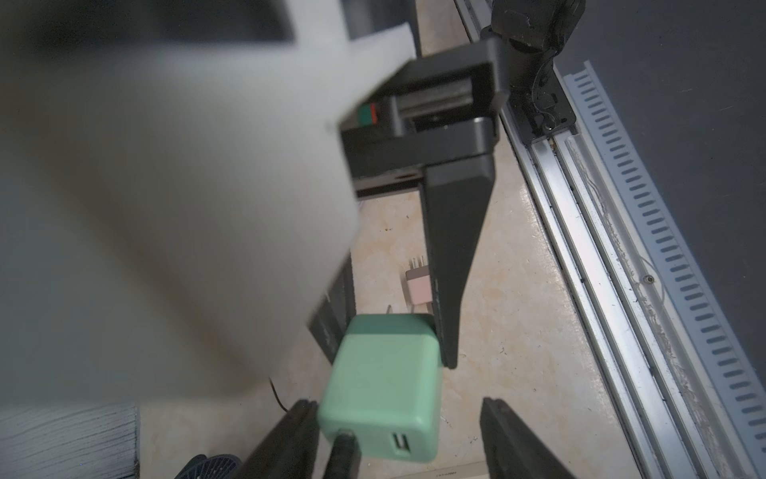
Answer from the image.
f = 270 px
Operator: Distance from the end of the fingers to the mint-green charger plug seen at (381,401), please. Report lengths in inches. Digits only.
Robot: 0.4
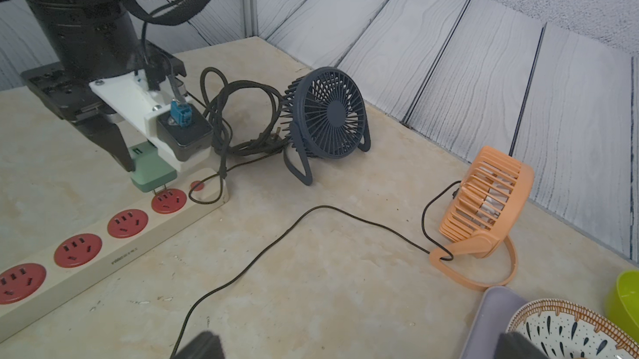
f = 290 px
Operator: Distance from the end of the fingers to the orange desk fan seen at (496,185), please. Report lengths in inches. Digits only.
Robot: 11.2
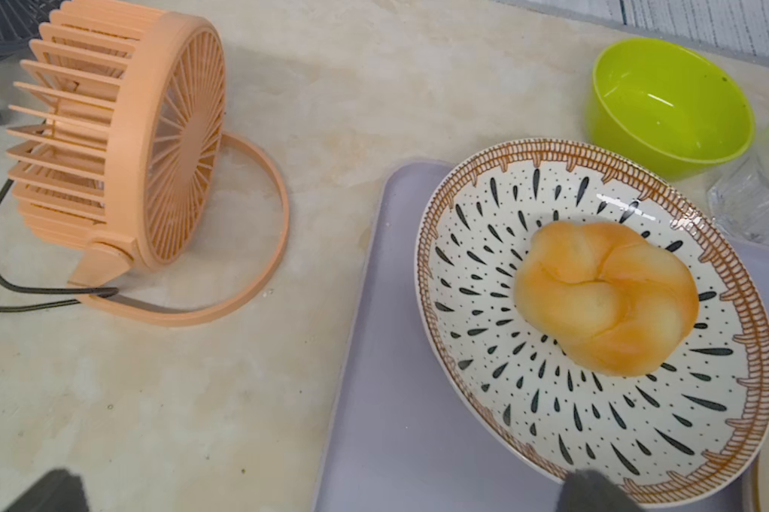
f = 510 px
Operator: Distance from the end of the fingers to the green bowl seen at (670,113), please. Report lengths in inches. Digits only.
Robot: 16.5
